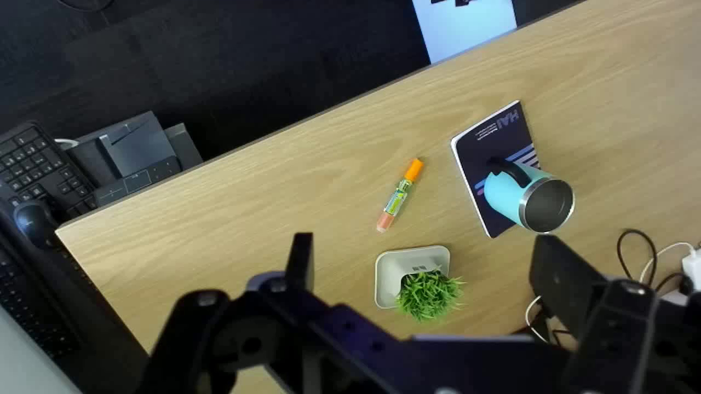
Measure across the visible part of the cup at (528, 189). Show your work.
True size ≈ 9.0 cm
Edge pixels: (515, 222), (537, 169)
Size in pixels = √((537 - 515)² + (222 - 169)²) = 57 px
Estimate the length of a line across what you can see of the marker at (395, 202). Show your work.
True size ≈ 13.7 cm
Edge pixels: (379, 231), (419, 160)
Size in pixels = √((419 - 379)² + (231 - 160)²) = 81 px
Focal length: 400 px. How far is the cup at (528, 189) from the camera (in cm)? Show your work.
Distance from the camera = focal length · true size / size in pixels = 400 · 9.0 / 57 = 63.2 cm
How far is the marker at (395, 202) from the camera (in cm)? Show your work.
Distance from the camera = focal length · true size / size in pixels = 400 · 13.7 / 81 = 67.7 cm
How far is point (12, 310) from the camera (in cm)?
77.2
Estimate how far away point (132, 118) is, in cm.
119.8
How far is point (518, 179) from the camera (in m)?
0.612
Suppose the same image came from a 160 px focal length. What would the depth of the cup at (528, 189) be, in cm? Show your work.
Distance from the camera = focal length · true size / size in pixels = 160 · 9.0 / 57 = 25.3 cm
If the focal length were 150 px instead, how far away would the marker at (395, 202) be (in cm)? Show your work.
Distance from the camera = focal length · true size / size in pixels = 150 · 13.7 / 81 = 25.4 cm
